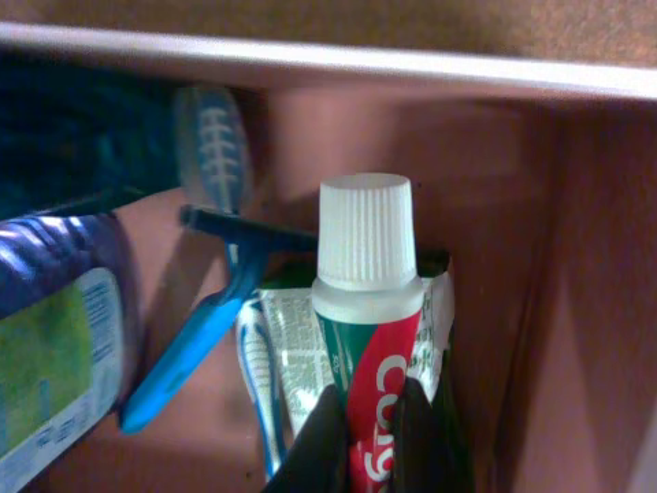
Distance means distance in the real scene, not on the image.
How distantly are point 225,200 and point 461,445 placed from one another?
10.8 cm

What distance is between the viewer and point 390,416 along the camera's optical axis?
0.264 ft

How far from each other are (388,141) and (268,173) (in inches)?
1.60

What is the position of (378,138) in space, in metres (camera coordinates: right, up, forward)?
(0.016, 0.034, 0.140)

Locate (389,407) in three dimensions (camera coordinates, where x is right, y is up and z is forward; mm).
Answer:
(11, -29, 80)

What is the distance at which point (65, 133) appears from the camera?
108 mm

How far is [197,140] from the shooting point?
12.7 cm

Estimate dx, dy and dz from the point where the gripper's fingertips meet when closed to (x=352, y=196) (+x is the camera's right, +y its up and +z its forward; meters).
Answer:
(-0.001, 0.043, -0.020)

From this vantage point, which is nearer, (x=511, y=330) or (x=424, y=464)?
(x=424, y=464)

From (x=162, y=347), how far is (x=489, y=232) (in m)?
0.13

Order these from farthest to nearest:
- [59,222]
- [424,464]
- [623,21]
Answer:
1. [59,222]
2. [623,21]
3. [424,464]

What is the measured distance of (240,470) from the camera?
0.18 metres

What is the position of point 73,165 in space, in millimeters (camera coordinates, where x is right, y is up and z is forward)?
(-61, 19, 109)

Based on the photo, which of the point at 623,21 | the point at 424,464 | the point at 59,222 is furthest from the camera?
the point at 59,222

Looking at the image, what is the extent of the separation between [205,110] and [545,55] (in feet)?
0.33

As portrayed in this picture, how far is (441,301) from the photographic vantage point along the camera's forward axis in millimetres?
122

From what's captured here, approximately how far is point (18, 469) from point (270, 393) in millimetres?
72

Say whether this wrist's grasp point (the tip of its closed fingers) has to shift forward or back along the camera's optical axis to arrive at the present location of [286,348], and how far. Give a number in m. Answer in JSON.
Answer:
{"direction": "forward", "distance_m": 0.036}

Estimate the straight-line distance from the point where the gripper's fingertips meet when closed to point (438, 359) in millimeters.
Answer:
41

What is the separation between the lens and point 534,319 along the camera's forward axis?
14.2 centimetres

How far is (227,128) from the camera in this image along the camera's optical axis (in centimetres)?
12.7

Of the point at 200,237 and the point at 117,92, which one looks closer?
the point at 117,92

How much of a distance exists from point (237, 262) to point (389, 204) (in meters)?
0.07

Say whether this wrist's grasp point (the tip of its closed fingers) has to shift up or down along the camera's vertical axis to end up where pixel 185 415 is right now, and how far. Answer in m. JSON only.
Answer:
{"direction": "down", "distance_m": 0.034}

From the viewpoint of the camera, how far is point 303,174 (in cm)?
14.7

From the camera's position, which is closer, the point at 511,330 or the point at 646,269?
the point at 646,269

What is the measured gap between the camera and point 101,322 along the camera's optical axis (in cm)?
14.6
